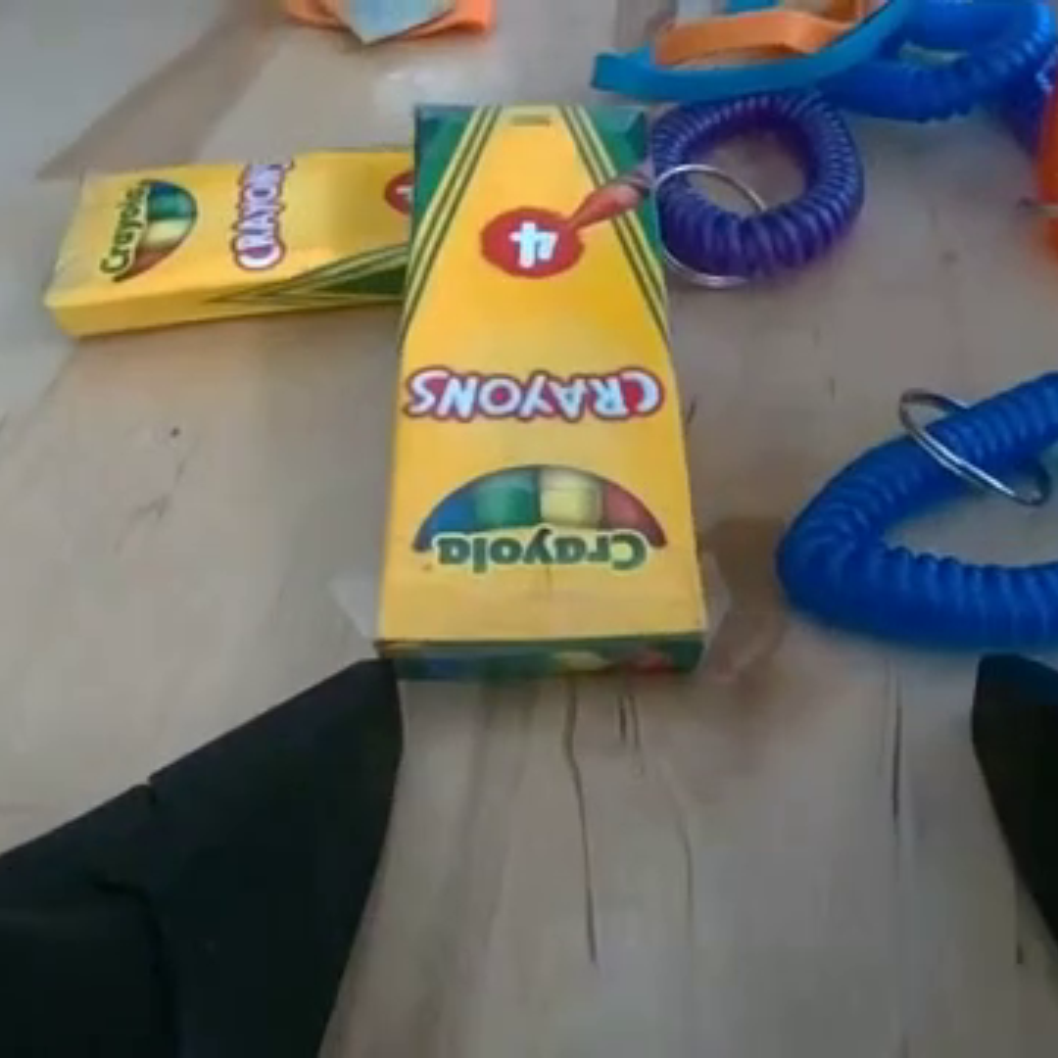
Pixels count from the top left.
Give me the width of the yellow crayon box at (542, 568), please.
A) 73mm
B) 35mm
B
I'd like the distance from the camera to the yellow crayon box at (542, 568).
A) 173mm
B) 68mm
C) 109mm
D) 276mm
C
